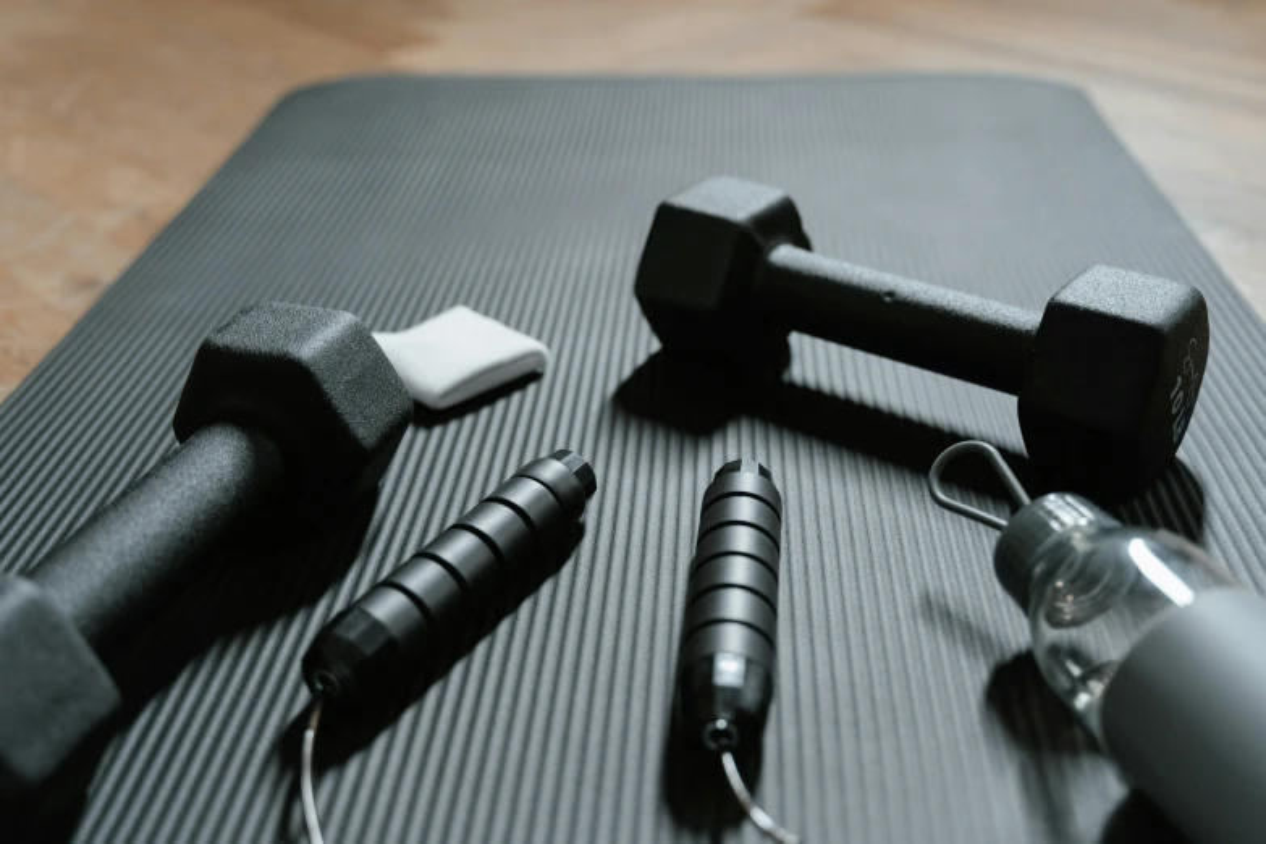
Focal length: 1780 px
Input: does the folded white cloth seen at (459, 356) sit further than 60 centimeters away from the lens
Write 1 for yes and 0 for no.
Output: 1
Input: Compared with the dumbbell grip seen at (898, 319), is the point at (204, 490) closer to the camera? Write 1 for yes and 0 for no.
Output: 1
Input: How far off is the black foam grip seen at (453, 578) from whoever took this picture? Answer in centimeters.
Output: 61.2 centimeters.
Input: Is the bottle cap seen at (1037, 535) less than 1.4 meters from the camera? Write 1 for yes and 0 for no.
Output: 1
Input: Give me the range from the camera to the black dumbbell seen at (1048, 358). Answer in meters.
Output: The depth is 0.668 meters.
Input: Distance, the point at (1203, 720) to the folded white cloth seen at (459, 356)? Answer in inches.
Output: 13.9 inches
